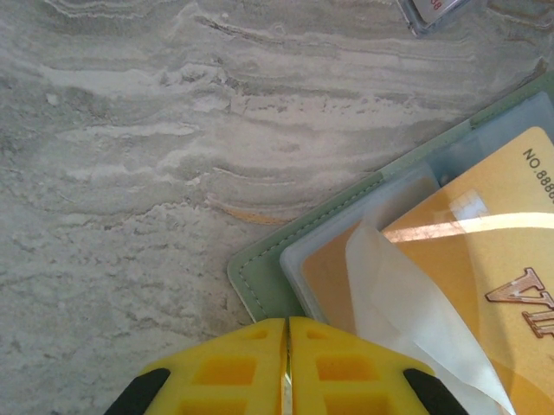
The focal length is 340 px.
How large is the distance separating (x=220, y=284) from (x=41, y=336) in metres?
0.043

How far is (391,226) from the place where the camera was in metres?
0.095

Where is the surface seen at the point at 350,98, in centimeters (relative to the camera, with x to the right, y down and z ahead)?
(2.3, -3.6, 11.2)

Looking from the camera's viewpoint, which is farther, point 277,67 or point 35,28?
point 277,67

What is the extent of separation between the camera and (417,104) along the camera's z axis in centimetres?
12.1

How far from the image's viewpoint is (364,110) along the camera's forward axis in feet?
0.373

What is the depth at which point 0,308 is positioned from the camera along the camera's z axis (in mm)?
76

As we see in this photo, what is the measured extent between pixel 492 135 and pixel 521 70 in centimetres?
4.1

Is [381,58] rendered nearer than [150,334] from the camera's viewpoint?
No

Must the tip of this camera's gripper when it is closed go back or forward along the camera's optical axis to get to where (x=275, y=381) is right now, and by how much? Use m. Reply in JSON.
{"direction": "back", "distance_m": 0.033}

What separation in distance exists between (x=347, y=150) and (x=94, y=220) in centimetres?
7.6

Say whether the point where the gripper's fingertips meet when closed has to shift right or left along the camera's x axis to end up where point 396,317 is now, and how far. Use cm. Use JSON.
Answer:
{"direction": "right", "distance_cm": 3.0}

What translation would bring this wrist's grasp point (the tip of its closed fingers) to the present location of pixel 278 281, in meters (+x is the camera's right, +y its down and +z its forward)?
(-0.002, -0.014, 0.003)

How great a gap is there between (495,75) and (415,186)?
6.6cm

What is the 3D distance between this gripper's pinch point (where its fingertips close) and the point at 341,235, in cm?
3.2

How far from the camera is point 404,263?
0.093m

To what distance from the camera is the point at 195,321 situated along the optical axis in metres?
0.089

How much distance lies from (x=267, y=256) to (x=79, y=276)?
4.8 centimetres

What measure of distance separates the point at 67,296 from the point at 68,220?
0.059ft

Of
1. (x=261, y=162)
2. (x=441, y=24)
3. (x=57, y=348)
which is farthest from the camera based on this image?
(x=441, y=24)

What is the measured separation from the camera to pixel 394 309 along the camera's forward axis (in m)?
0.091

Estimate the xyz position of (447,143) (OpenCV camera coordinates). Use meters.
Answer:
(0.061, -0.023, 0.123)

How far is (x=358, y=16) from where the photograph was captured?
0.117 metres

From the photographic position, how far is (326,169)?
0.350 ft

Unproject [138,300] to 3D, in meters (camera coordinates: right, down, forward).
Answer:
(-0.036, 0.023, 0.085)

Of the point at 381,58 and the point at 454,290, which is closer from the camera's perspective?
the point at 454,290

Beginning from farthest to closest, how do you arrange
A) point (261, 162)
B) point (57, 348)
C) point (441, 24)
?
1. point (441, 24)
2. point (261, 162)
3. point (57, 348)
